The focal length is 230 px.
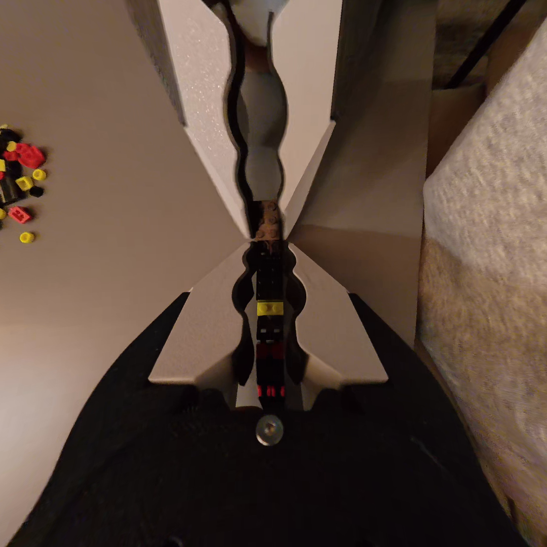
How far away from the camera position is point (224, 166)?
0.369 feet

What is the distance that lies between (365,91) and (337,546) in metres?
0.219

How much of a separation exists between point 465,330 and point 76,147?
28.7 cm

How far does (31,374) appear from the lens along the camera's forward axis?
0.156m

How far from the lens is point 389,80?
0.161 metres

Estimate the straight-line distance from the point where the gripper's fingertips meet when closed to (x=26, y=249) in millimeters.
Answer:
180

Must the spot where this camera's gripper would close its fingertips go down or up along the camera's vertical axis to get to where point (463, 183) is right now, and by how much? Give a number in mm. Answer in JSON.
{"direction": "up", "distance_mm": 33}

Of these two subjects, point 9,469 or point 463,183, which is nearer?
point 463,183

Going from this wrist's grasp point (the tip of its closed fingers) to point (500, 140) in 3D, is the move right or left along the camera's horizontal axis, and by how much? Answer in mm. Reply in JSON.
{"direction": "right", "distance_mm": 102}

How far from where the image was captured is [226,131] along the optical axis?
10.4 cm

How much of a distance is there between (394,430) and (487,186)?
0.124 m

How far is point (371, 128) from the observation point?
15.9cm

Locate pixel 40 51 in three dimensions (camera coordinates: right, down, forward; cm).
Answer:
(-18.6, -17.7, 18.3)

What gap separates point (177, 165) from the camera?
0.166 m

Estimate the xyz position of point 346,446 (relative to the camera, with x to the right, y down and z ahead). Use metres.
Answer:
(0.015, 0.036, 0.048)

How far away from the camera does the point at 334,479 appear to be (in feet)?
0.142

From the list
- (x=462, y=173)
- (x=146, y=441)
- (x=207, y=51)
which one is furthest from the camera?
(x=462, y=173)

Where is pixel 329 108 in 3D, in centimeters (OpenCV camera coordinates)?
(2.3, -6.9, 9.5)

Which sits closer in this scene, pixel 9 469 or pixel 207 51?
pixel 207 51

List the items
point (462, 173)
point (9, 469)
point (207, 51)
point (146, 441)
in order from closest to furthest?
point (146, 441) → point (207, 51) → point (462, 173) → point (9, 469)

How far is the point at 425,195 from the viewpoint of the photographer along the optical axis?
0.146m

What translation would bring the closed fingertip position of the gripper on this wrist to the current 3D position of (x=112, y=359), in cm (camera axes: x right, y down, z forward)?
(-10.8, 7.2, 0.2)

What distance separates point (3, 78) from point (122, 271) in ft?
0.625

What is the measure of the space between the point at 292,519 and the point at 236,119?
14.1cm

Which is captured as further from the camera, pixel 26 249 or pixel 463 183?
pixel 26 249

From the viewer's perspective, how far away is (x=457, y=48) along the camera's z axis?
897 millimetres

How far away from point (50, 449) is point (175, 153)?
217mm
